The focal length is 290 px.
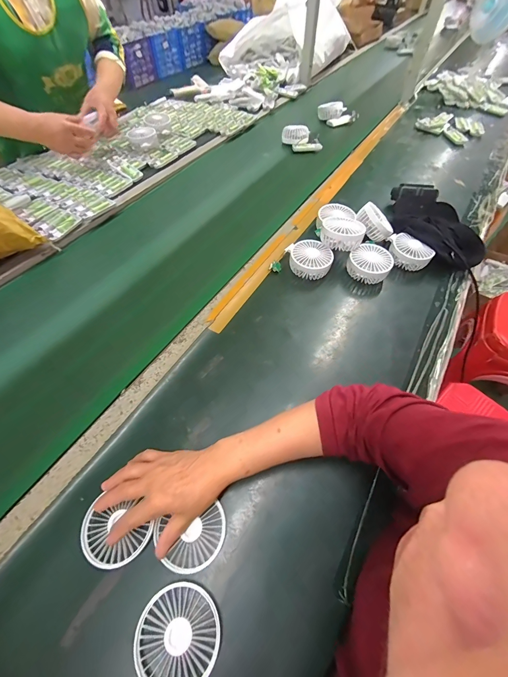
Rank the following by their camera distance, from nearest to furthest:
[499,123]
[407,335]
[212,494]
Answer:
[212,494], [407,335], [499,123]

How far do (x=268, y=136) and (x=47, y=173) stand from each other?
706 millimetres

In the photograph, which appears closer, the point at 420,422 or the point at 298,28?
the point at 420,422

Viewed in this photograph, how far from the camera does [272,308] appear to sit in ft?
1.83

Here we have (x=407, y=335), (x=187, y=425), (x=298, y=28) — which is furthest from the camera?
(x=298, y=28)

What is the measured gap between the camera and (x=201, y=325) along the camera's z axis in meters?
0.54

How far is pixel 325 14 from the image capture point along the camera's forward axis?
1.19 meters

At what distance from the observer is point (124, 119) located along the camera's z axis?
1004 millimetres

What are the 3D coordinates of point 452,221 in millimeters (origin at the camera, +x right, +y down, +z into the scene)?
(455, -269, 656)

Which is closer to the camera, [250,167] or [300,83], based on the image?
[250,167]

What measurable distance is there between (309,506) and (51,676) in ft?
1.11

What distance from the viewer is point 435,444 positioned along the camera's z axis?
266 mm

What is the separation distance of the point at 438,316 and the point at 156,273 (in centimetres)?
62.5

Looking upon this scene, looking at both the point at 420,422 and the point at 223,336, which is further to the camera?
the point at 223,336

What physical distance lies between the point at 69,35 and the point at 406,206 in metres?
0.96

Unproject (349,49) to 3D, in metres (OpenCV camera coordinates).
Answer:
(0.494, -1.501, 1.488)

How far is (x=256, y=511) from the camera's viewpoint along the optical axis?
37.6 cm

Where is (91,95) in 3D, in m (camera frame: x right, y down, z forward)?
(-0.437, -0.653, 0.771)

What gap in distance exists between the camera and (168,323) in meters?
0.71

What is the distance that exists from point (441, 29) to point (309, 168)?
1865 millimetres

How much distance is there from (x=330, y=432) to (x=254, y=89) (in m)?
1.29

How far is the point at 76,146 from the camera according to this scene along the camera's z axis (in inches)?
28.35

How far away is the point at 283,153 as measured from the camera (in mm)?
913
